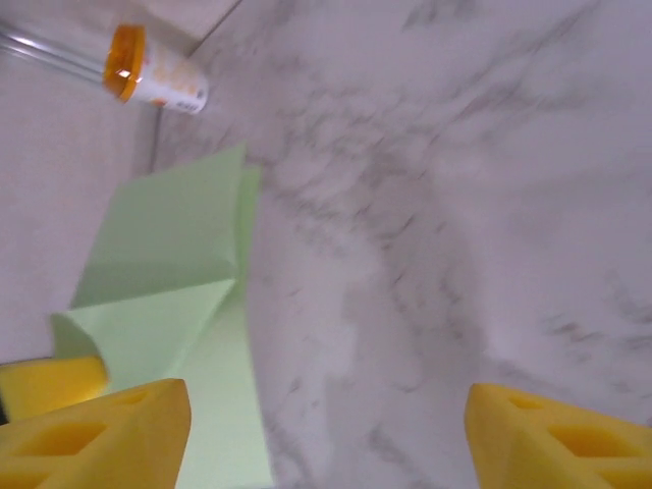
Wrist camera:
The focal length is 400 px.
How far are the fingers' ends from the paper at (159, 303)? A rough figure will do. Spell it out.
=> Twelve centimetres
